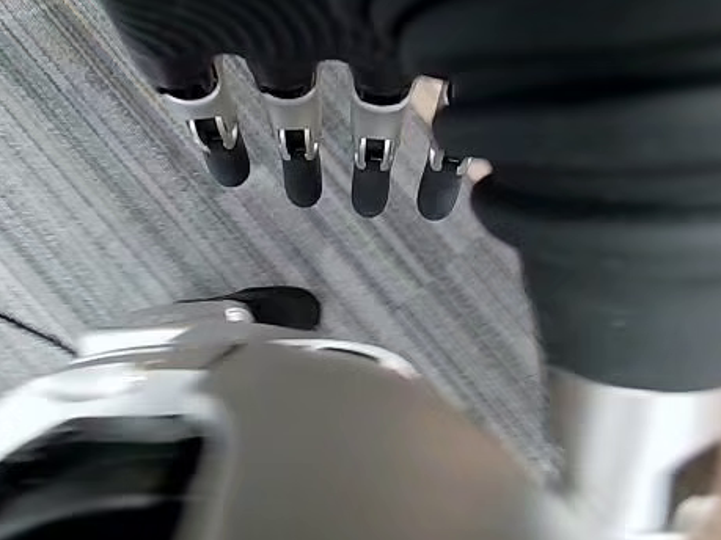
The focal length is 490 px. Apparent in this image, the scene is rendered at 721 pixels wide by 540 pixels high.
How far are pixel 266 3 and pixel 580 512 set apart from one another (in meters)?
0.092

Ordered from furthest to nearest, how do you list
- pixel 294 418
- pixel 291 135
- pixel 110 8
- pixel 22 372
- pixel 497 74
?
1. pixel 22 372
2. pixel 291 135
3. pixel 294 418
4. pixel 110 8
5. pixel 497 74

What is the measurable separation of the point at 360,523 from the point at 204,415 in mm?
51

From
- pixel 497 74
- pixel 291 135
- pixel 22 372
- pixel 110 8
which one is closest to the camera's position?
pixel 497 74

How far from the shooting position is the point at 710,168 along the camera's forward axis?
4.7cm

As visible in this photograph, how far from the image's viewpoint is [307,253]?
627mm

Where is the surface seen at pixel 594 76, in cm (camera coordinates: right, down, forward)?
(2.1, -1.8, 4.9)

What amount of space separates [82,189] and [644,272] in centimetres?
64.8

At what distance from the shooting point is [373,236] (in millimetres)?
649

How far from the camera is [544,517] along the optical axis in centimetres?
10.5

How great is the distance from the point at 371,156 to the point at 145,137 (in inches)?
20.93

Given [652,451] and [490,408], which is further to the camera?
[490,408]

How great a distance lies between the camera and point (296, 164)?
17.8 cm

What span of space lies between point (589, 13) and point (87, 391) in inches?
6.63

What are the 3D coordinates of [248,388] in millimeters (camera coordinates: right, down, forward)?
(-32, 34, 137)

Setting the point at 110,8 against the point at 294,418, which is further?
the point at 294,418

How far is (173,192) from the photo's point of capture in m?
0.605

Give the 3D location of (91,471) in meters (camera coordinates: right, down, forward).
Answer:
(-0.058, 0.043, 0.099)

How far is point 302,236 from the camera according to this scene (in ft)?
2.064

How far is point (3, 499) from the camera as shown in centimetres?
9.0

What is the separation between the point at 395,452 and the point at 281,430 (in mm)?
29

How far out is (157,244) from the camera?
590 mm

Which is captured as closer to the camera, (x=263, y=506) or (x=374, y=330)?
(x=263, y=506)
